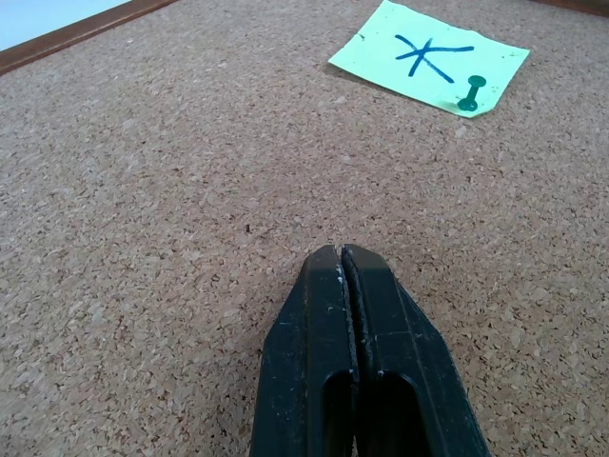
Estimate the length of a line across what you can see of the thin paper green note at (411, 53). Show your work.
True span ≈ 7.5 cm
Edge pixels: (357, 34), (506, 87)
Span in pixels = √((506 − 357)² + (87 − 34)²) = 158 px
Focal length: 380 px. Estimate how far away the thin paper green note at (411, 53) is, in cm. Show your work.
Distance from the camera = focal length × true span / span in pixels = 380 × 7.5 / 158 = 18.0 cm
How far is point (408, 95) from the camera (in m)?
0.16
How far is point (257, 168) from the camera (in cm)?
13.4
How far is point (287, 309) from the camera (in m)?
0.08
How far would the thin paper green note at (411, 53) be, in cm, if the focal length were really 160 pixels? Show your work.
Distance from the camera = focal length × true span / span in pixels = 160 × 7.5 / 158 = 7.6 cm
